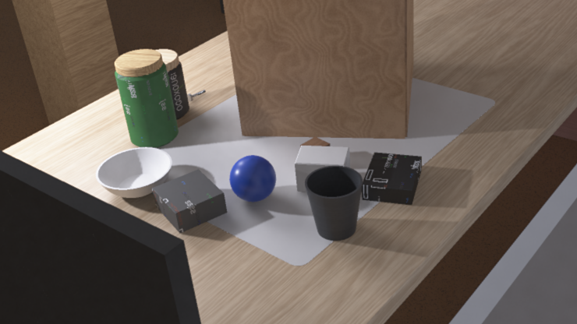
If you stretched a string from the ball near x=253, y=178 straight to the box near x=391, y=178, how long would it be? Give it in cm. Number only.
20.1
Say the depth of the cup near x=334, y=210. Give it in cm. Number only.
95.9
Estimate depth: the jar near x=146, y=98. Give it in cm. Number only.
118.9
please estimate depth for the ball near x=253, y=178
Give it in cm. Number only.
104.5
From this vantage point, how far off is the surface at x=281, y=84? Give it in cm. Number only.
118.6
